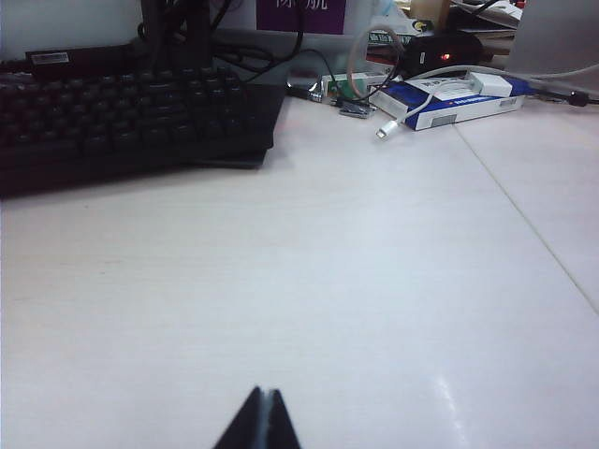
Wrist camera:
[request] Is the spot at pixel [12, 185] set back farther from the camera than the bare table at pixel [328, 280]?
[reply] Yes
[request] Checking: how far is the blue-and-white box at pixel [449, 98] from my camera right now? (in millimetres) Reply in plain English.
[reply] The depth is 534mm.
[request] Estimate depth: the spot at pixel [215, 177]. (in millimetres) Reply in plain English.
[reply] About 399mm.
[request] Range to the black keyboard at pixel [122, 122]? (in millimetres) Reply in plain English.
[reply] Somewhere near 379mm.
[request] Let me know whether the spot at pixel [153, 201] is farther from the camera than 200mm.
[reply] Yes
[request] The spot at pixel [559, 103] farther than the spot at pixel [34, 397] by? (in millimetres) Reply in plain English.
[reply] The spot at pixel [559, 103] is 387mm farther back.
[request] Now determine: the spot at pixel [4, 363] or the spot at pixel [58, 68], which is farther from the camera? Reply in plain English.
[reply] I'd go with the spot at pixel [58, 68].
